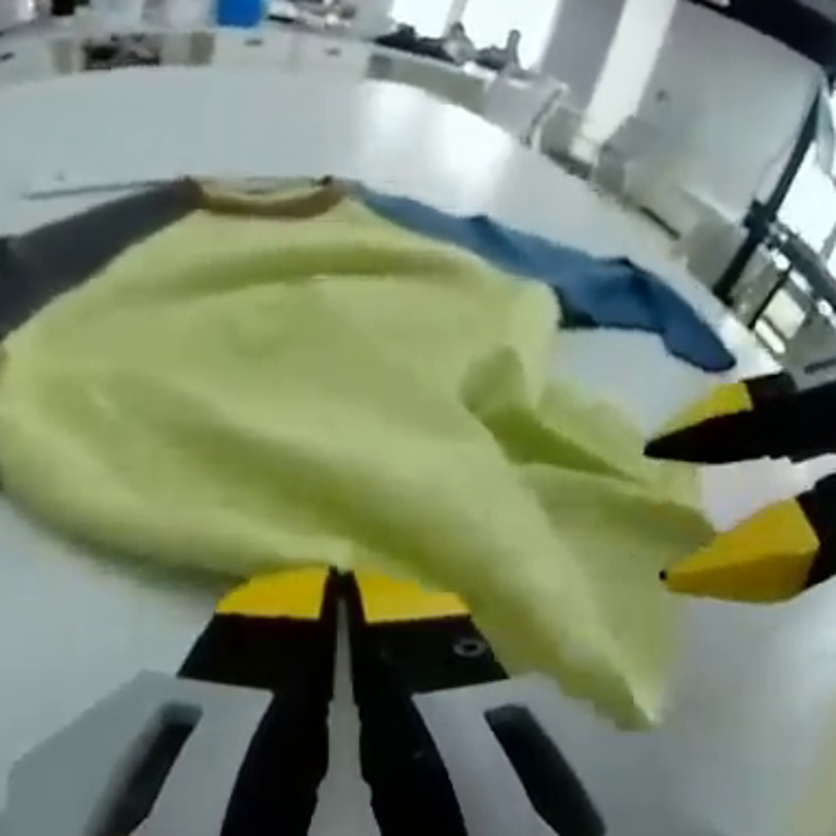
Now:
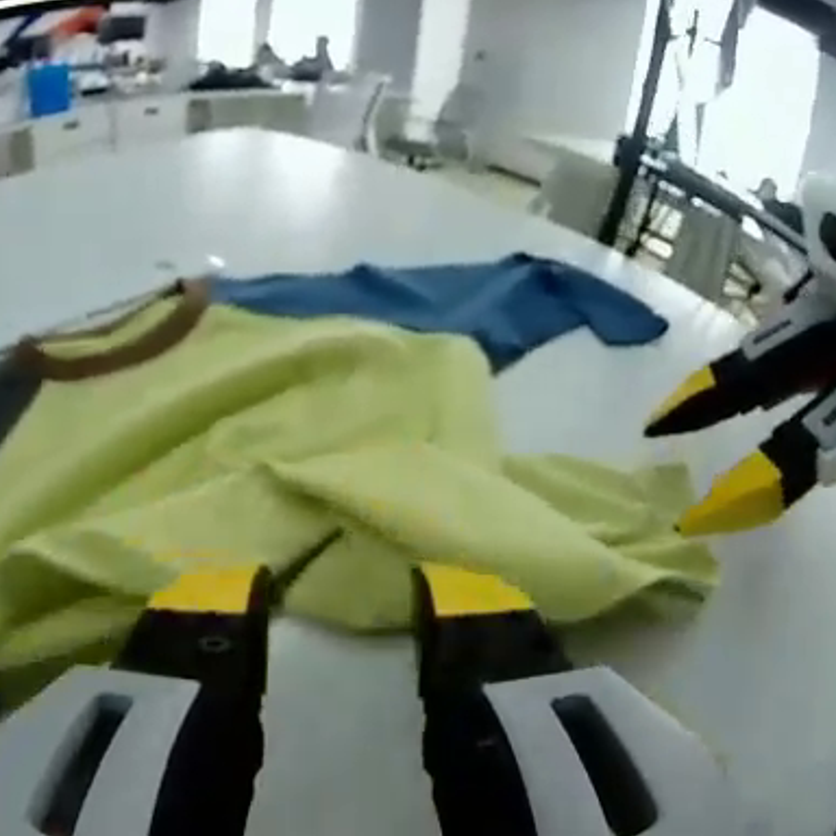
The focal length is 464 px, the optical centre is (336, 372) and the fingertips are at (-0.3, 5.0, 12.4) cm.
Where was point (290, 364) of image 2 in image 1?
[393, 257]
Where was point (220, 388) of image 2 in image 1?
[331, 253]
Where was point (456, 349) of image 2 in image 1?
[534, 292]
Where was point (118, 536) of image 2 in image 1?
[205, 325]
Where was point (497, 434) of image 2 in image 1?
[548, 369]
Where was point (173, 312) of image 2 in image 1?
[315, 193]
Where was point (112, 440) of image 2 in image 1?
[233, 260]
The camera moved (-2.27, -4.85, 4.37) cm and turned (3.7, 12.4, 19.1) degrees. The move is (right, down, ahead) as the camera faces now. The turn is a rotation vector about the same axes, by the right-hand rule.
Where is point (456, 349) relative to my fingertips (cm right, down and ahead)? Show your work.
Match in image 1: (534, 292)
Lens distortion: too large to triangulate
Depth by eye: about 25.6 cm
Right of the camera = (x - centre x) * depth / focal length = (456 - 336) * 25.6 / 464 = 6.6 cm
Down from the camera = (y - centre y) * depth / focal length = (349 - 372) * 25.6 / 464 = -1.3 cm
Offset = (right, down, depth) - fingertips = (6.6, -1.3, 25.6) - (-0.3, 5.0, 12.4) = (6.9, -6.3, 13.2) cm
Between the fingers? no
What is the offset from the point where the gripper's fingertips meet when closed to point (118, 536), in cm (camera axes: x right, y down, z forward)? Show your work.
Match in image 1: (205, 325)
Lens distortion: too large to triangulate
Depth by eye: about 13.4 cm
Right of the camera: about -7.2 cm
Down from the camera: about 5.4 cm
Offset = (right, down, depth) - fingertips = (-7.2, 5.4, 13.4) - (-0.3, 5.0, 12.4) = (-6.9, 0.4, 1.0) cm
Between the fingers? no
